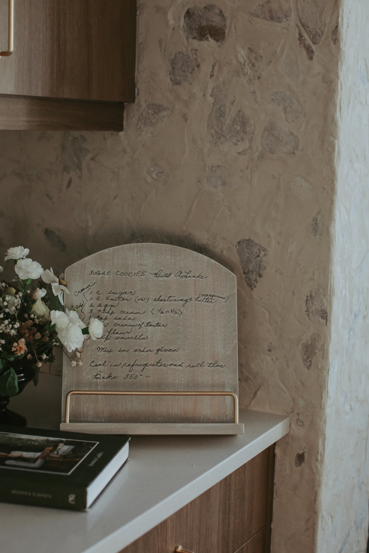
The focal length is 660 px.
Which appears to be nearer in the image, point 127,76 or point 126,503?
point 126,503

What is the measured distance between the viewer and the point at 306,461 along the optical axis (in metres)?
1.40

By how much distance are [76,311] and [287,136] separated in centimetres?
55

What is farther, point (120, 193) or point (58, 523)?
point (120, 193)

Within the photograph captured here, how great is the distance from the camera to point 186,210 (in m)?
1.48

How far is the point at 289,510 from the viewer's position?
1429 millimetres

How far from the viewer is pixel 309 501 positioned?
140cm

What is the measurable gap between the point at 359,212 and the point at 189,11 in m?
0.56

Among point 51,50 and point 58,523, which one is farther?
point 51,50

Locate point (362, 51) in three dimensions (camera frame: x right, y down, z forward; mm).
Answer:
(359, -456, 1342)

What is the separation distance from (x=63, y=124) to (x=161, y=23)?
32 centimetres

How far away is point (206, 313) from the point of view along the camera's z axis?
1.37 meters

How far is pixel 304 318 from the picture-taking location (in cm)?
136

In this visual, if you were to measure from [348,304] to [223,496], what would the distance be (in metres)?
0.48

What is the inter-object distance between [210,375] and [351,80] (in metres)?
0.65

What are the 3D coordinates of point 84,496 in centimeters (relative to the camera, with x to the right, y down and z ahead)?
(-15, 34, 101)

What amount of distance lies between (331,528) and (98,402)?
60cm

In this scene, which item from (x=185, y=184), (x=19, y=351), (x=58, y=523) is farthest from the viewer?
(x=185, y=184)

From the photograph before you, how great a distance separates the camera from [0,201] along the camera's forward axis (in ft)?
5.75

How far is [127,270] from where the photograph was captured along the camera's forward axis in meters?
1.39

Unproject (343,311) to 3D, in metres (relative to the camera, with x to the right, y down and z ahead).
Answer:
(0.33, 0.07, 1.39)

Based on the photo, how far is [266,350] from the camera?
1416 mm

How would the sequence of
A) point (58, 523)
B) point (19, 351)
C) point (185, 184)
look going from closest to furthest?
1. point (58, 523)
2. point (19, 351)
3. point (185, 184)
